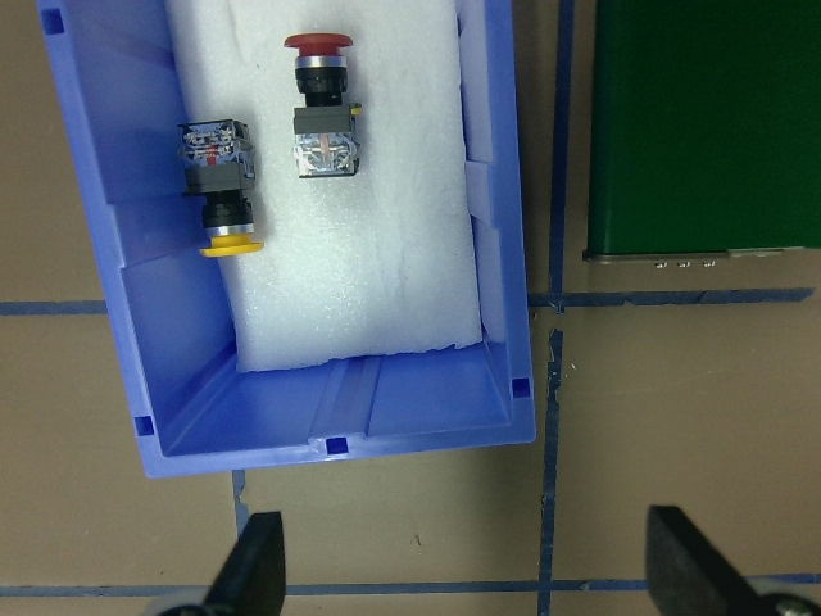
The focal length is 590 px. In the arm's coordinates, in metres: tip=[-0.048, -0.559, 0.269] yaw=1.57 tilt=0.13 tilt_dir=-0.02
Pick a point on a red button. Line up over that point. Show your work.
Red button: at (322, 108)
Spot straight below the gripper: (433, 310)
Gap right in the image: about -0.064 m
Gap up in the image: about 0.127 m
Image right, in the arm's axes = (cos(yaw), sin(yaw)) = (cos(1.57), sin(1.57)) = (0.001, 1.000)
Image up, in the arm's axes = (-sin(yaw), cos(yaw)) = (-1.000, 0.001)
Move = gap right * image right + gap up * image up = -0.064 * (0.001, 1.000) + 0.127 * (-1.000, 0.001) = (-0.127, -0.064) m
Goal = tip + move = (-0.048, -0.559) + (-0.127, -0.064) = (-0.175, -0.623) m
Length of the move = sqrt((-0.127)^2 + (-0.064)^2) = 0.142 m
Lined up already (within 0.02 m)? 0.142 >= 0.02, so no
